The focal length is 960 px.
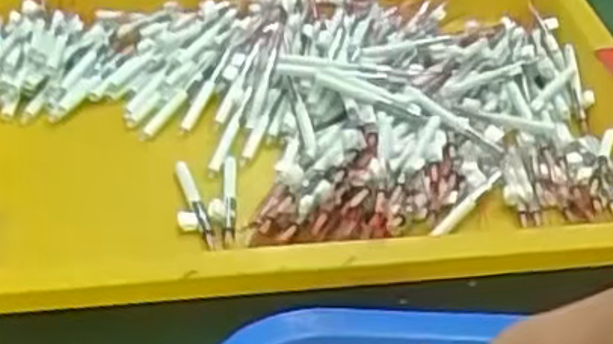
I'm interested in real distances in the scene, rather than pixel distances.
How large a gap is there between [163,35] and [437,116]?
148mm

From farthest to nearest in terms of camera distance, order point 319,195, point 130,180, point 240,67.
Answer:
1. point 240,67
2. point 130,180
3. point 319,195

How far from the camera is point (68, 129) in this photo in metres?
0.446

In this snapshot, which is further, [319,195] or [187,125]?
[187,125]

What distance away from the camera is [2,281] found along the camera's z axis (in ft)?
1.080

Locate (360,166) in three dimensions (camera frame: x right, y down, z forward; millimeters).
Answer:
(22, -2, 388)

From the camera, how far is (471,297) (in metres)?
0.365

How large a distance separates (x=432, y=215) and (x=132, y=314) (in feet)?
0.401

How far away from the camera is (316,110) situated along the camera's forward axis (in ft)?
1.441

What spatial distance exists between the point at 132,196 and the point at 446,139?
0.439 feet

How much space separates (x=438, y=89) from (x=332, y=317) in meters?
0.178

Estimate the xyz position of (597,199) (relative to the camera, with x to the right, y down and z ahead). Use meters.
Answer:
(0.120, 0.011, 0.386)

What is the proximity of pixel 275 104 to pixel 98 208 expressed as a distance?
0.302 feet

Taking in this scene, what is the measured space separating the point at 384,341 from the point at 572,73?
0.218m

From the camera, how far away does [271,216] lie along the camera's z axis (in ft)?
1.236

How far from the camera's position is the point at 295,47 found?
0.475 metres

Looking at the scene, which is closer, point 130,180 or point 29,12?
point 130,180

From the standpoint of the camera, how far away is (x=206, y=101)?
45.8 cm

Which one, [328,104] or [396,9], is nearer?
[328,104]

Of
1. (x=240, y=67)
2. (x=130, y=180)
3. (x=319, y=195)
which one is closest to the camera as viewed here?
(x=319, y=195)

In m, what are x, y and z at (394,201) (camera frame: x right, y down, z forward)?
(0.035, 0.012, 0.384)

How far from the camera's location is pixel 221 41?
0.485 metres

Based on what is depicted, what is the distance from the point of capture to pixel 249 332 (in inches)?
11.97
